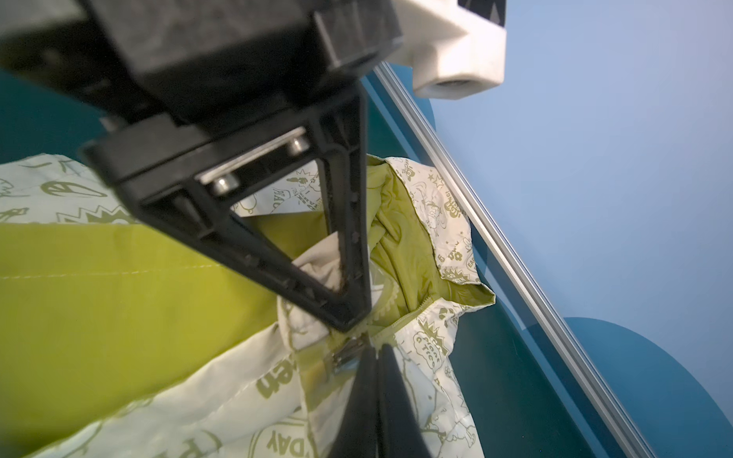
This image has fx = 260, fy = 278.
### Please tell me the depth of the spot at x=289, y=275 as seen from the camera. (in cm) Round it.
9 cm

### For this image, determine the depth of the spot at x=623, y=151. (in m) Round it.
0.36 m

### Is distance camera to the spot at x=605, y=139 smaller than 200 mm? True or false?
false

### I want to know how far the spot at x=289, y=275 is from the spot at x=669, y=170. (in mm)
502 mm

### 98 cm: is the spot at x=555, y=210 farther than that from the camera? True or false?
false

